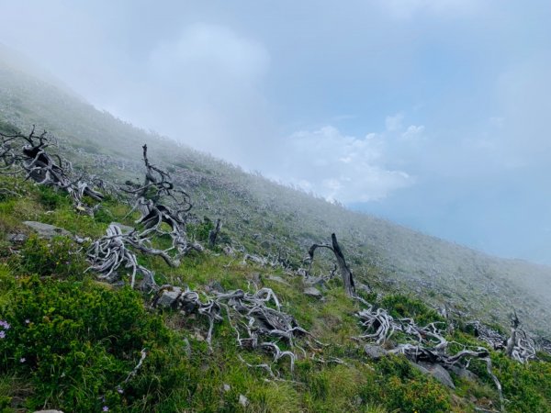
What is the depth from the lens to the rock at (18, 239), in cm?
594.9
